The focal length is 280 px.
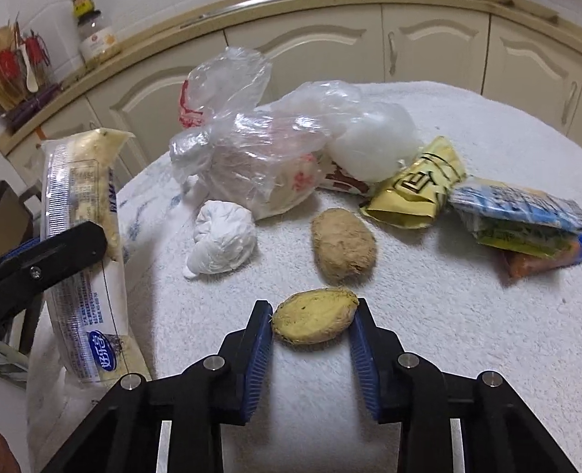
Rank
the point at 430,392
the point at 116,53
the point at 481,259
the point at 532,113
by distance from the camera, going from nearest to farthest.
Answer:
the point at 430,392
the point at 481,259
the point at 532,113
the point at 116,53

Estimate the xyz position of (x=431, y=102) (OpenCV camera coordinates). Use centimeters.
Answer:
(13.3, -12.9, 22.7)

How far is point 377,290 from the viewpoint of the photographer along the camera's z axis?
13.3 centimetres

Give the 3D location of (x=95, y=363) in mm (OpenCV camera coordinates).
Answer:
(-91, 58, 98)

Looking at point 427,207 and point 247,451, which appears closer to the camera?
point 247,451

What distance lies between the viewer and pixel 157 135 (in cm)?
72.5

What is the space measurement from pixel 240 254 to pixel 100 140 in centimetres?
10.0

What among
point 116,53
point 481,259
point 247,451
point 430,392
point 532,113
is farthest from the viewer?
point 116,53

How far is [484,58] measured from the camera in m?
0.68

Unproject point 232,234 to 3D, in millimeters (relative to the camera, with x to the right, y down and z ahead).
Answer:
(-30, -1, 145)

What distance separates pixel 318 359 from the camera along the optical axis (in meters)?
0.12

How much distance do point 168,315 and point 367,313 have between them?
0.11 m

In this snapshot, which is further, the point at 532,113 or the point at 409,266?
the point at 532,113

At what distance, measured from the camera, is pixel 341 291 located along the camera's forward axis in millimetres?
118

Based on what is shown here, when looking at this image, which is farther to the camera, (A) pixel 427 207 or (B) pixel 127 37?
(B) pixel 127 37

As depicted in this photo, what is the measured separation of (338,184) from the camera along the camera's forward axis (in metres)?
0.17

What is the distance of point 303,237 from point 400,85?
211 millimetres

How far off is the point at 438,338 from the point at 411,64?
87.2cm

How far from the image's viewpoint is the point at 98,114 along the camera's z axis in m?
0.61

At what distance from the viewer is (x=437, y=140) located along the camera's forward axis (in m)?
0.16

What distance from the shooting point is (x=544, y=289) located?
0.11 metres

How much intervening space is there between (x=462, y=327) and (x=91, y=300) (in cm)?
17.2

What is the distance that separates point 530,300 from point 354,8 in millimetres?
773
